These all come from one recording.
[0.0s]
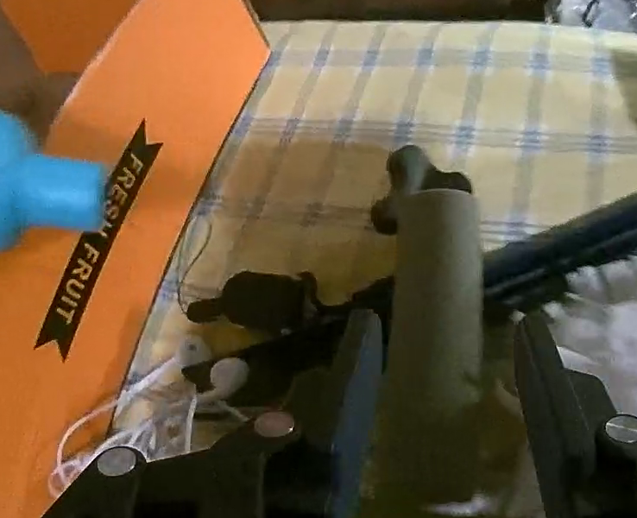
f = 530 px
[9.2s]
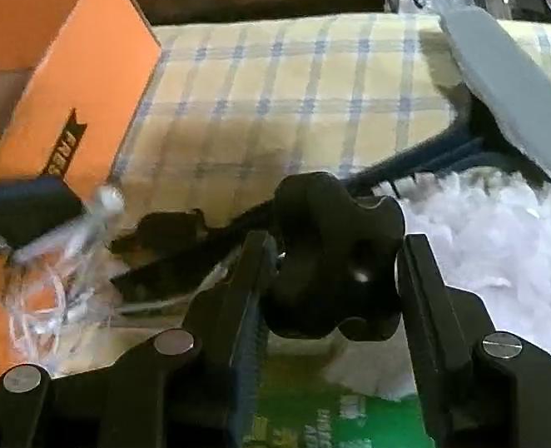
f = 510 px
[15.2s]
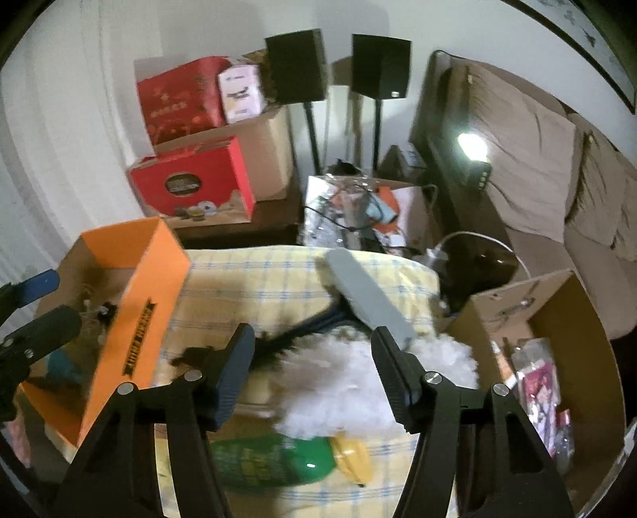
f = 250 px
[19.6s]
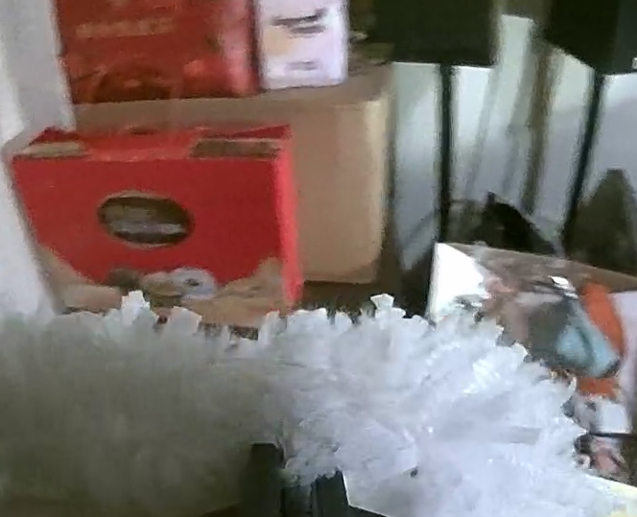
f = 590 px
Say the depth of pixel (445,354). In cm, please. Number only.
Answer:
12.0
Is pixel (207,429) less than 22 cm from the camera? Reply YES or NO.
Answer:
YES
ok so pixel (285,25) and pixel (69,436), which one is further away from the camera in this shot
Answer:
pixel (285,25)
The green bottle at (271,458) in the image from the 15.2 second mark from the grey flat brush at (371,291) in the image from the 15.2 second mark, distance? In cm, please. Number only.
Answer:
19.1
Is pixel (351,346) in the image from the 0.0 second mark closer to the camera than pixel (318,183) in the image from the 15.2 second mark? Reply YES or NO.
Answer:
YES
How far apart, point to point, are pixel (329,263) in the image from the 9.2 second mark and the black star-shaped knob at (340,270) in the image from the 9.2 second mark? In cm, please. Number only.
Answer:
0.3
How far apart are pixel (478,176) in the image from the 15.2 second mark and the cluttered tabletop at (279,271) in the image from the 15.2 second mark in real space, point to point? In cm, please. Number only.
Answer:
46.6
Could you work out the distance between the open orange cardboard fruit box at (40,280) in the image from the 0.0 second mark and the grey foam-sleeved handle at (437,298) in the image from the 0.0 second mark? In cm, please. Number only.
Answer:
13.7
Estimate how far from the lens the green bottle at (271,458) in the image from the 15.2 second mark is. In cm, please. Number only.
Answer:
14.2
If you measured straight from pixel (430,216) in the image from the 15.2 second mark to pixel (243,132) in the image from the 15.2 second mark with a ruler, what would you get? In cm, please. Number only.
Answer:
55.8
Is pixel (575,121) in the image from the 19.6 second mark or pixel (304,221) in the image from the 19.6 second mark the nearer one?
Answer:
pixel (304,221) in the image from the 19.6 second mark
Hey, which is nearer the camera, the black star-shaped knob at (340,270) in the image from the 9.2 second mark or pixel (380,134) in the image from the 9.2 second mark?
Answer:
black star-shaped knob at (340,270) in the image from the 9.2 second mark
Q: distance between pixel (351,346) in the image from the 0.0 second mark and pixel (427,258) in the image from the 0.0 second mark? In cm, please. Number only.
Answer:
6.3
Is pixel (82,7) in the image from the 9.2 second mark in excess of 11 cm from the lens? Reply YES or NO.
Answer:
YES
